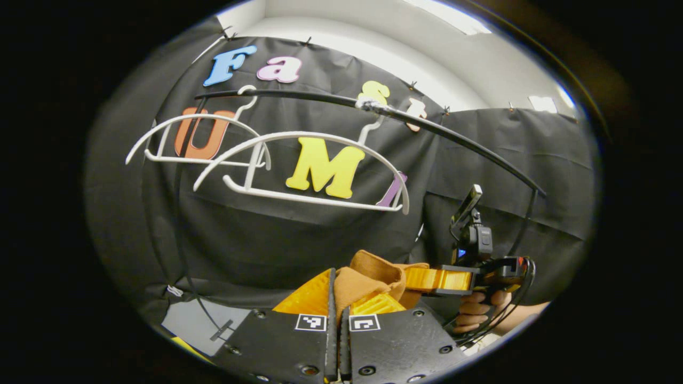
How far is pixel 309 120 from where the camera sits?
0.674m

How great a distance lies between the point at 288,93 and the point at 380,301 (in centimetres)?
31.2

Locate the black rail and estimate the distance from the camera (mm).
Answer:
(427, 125), 201 mm

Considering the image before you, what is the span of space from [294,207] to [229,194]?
290 millimetres

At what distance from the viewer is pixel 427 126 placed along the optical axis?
0.203 meters

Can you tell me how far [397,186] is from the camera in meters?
0.870

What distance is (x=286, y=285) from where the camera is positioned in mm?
763

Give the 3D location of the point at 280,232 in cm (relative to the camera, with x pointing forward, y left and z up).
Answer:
(69.4, 26.8, -19.0)

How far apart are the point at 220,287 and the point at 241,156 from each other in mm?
845

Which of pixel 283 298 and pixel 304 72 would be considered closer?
pixel 304 72

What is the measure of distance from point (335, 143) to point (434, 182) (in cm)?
62.8

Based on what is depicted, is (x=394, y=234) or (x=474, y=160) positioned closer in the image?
(x=474, y=160)

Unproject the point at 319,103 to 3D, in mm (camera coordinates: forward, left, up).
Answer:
(671, 101, 473)

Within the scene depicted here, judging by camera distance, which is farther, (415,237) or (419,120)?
(415,237)

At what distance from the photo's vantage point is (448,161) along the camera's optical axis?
821 mm

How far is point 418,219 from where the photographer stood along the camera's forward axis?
95.5 centimetres

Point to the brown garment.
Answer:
(368, 277)

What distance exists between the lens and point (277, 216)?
67.7cm

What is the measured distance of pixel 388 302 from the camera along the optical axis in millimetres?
82
